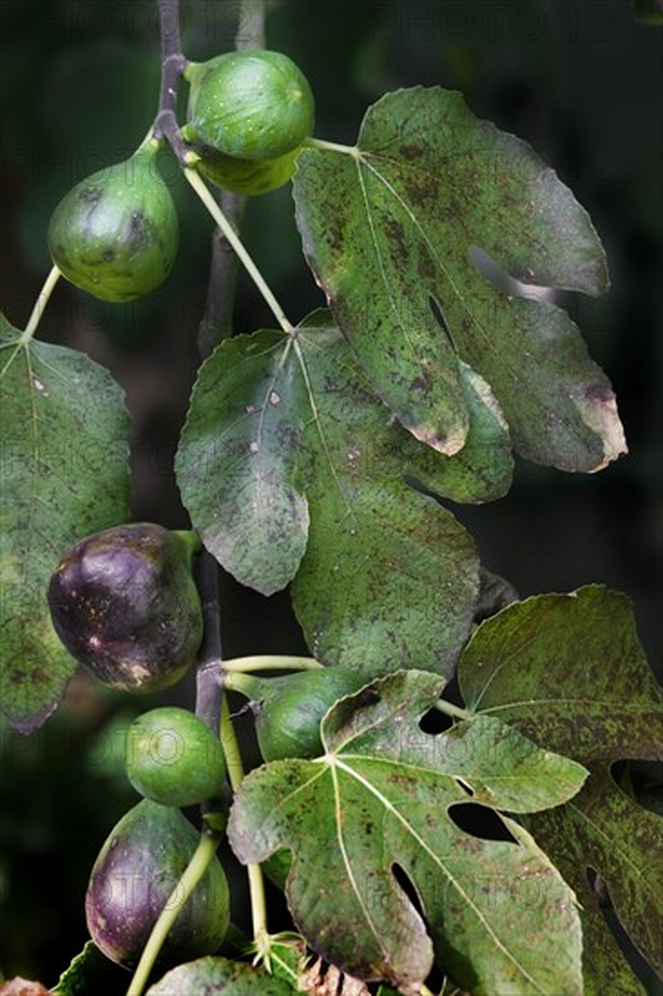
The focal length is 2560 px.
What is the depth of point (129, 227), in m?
0.703
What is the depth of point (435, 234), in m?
0.734
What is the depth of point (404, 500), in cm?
72.6
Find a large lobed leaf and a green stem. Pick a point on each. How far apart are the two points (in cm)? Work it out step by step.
Large lobed leaf: at (435, 279), depth ~ 73.1 cm
Green stem: at (236, 783), depth ~ 69.4 cm
Difference in the image plane ~ 15.1 cm
Depth difference = 73.1 - 69.4 = 3.7 cm
Distance = sqrt(difference in the image plane**2 + depth difference**2) = sqrt(15.1**2 + 3.7**2) = 15.5 cm
